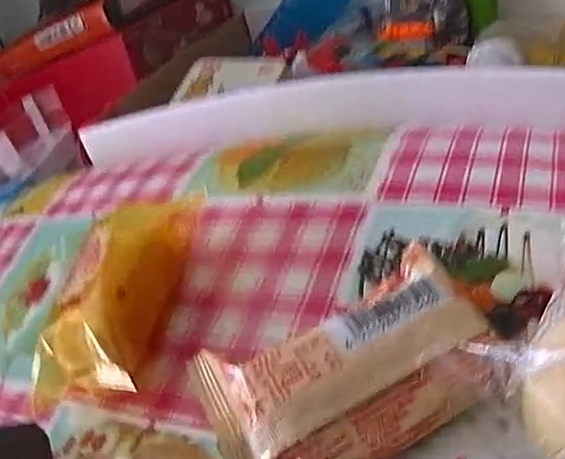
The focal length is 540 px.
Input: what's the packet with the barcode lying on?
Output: another similar packet, on the tablecloth
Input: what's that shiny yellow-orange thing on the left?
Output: it's a snack or something similar in a shiny, see-through wrapper.
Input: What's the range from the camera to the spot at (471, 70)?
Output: around 29.4 cm
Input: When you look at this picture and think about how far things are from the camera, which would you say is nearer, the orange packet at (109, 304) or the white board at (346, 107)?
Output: the orange packet
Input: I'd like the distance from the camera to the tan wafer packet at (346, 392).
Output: around 14.6 cm
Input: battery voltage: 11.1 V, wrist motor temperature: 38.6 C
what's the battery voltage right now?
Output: the battery is reading 11.1 V.
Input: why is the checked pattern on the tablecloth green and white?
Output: it isn't, the checks are pinkish red and white
